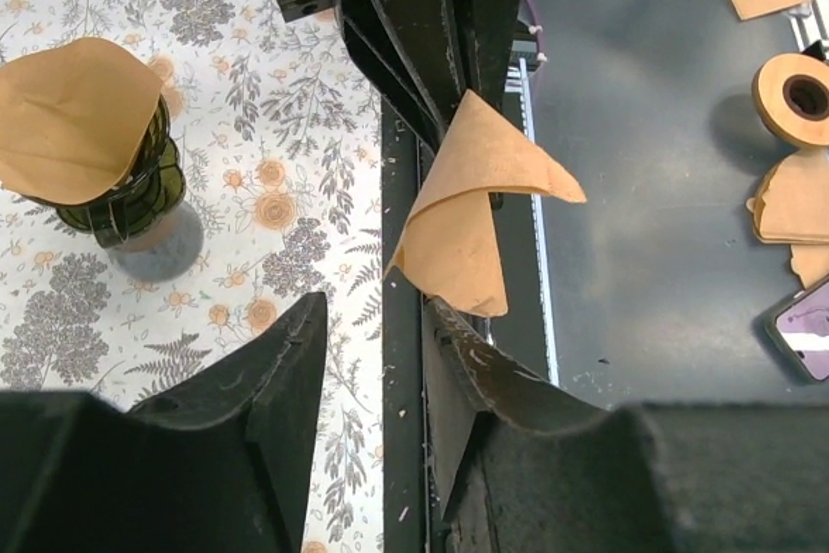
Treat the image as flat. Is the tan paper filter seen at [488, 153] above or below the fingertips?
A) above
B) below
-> A
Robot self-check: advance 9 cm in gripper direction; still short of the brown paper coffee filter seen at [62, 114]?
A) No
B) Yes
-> B
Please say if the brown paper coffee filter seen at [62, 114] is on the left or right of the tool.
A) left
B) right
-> A
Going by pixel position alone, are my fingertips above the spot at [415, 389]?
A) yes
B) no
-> A
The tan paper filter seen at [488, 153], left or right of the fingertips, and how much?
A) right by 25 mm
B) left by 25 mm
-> A
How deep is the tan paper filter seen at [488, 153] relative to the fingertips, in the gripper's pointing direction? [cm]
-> 0.7 cm
